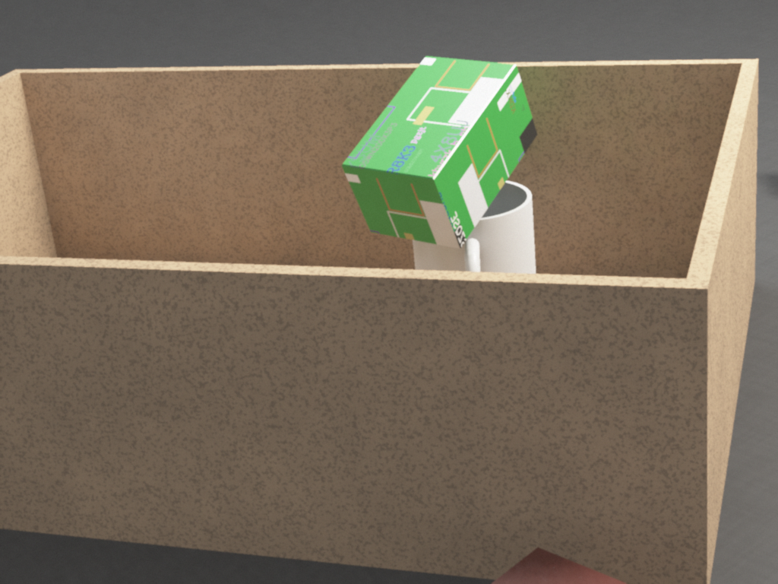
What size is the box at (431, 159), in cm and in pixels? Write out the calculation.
Physical size ≈ 14.0 cm
Endpoints: (382, 233), (498, 63)
Apparent size = sqrt((498 - 382)^2 + (233 - 63)^2) = 206 px
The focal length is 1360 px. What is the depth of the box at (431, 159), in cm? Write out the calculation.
Distance = focal length * physical size / apparent size = 1360 * 14.0 / 206 = 92.4 cm
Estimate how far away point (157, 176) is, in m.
1.13
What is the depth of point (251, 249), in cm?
113.2
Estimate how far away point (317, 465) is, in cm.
71.5
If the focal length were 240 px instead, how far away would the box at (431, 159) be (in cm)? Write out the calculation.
Distance = focal length * physical size / apparent size = 240 * 14.0 / 206 = 16.3 cm
